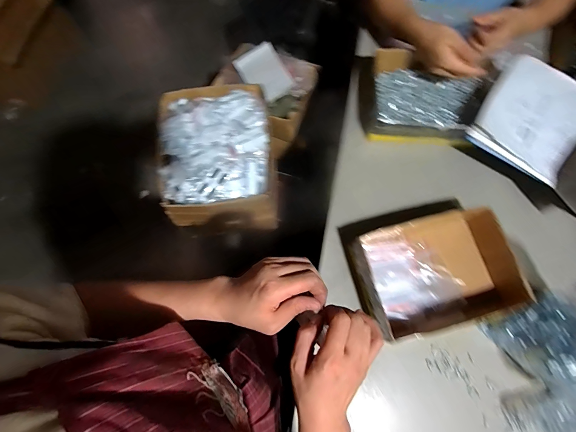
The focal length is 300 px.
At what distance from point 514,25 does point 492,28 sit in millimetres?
39

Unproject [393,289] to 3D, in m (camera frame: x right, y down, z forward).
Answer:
(0.190, 0.132, 0.539)

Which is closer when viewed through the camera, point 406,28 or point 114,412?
point 114,412

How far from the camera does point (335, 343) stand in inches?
12.27

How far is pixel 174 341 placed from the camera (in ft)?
1.06

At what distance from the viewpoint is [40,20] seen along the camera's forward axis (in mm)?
1196

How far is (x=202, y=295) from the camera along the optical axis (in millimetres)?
374

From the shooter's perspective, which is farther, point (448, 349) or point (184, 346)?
point (448, 349)

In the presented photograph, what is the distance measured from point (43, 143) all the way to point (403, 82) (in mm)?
1647

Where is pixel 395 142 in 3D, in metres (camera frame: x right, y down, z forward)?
(0.228, -0.158, 0.636)

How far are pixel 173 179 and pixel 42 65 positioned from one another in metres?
1.47

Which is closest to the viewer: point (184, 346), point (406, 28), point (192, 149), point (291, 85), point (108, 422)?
point (108, 422)

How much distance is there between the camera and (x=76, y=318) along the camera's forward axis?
29.9 cm

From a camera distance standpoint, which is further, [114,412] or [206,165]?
[206,165]

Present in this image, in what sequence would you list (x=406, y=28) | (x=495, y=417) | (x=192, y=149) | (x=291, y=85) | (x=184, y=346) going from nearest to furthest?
1. (x=184, y=346)
2. (x=495, y=417)
3. (x=406, y=28)
4. (x=192, y=149)
5. (x=291, y=85)

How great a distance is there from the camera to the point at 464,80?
63.7cm

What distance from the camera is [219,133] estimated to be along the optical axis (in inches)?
26.32

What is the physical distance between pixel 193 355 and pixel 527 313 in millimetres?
524

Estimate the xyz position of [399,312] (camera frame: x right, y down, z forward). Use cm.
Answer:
(19.5, 16.9, 52.5)

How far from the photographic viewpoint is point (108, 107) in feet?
5.17

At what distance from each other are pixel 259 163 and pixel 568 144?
1.907ft

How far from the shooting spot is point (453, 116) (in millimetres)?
615

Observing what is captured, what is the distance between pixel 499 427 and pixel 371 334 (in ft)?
1.12
